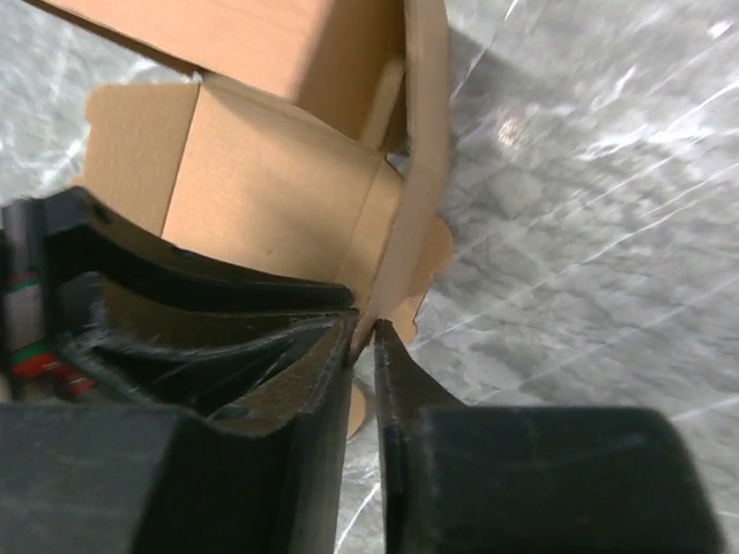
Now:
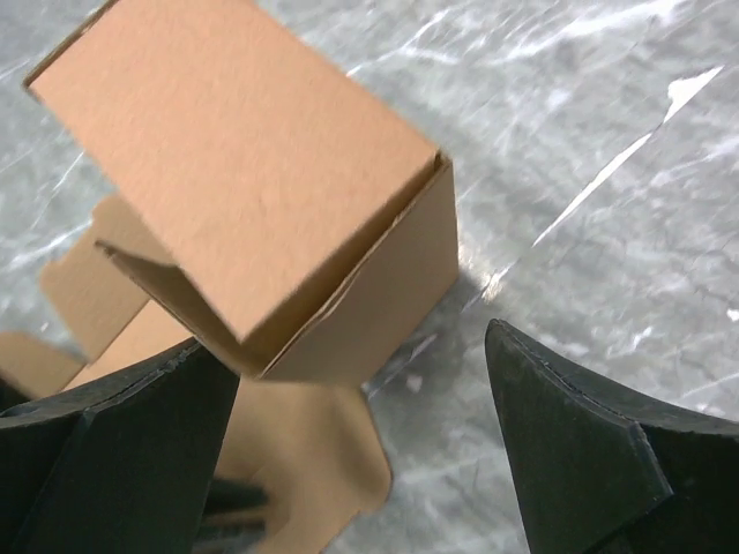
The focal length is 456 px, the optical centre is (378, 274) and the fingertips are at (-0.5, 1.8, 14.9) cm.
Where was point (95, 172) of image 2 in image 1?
[80, 74]
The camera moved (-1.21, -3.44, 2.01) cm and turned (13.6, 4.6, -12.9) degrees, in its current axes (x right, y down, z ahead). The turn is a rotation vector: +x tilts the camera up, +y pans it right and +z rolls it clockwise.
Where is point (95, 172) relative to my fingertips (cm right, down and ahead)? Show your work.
Match in image 1: (80, 74)
Lens distortion: small
Corrected for the turn = (80, 74) rotated by (-13.6, -4.6, 12.9) degrees = (94, 124)
Parallax in y = 124 - 172 = -48 px
Pixels from centre = 124 - 274 = -150 px
Depth = (focal length * move down - pixels from centre * move ahead) / parallax = (456 * (-3.44) - (-150) * 2.01) / (-48) = (-1568.64 - (-301.5)) / (-48) = -1267.14 / (-48) = 26.4 cm
Right of the camera: about -16.6 cm
Down from the camera: about -6.0 cm
Offset = (right, down, depth) - fingertips = (-16.6, -6.0, 26.4) - (-0.5, 1.8, 14.9) = (-16.1, -7.8, 11.5) cm
Would closing now pinch that exact spot? no
